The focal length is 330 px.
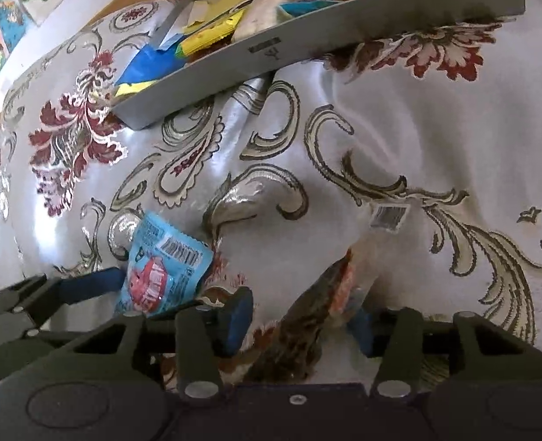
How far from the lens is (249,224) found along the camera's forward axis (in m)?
0.192

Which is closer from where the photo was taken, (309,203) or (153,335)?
(153,335)

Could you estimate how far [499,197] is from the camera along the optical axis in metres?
0.129

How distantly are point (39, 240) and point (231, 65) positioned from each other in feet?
0.789

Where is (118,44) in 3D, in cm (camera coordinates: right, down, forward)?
(-18.9, -21.0, 32.4)

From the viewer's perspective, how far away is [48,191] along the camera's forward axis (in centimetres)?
28.5

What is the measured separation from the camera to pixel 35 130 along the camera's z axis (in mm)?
310

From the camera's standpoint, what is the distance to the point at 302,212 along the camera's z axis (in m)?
0.182

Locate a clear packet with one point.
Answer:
[330,295]

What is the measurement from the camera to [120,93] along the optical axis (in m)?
0.282

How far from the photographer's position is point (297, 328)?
0.118m

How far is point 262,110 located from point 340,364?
158mm

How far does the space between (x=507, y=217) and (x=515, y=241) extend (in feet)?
0.045

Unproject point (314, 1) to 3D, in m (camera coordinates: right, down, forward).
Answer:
(0.027, -0.153, 0.191)

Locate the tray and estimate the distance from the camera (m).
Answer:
(338, 23), 0.178 m

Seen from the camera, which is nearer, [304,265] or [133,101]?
[304,265]

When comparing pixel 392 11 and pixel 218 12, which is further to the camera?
pixel 218 12

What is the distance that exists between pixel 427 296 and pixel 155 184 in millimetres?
186

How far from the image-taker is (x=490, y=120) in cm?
13.1
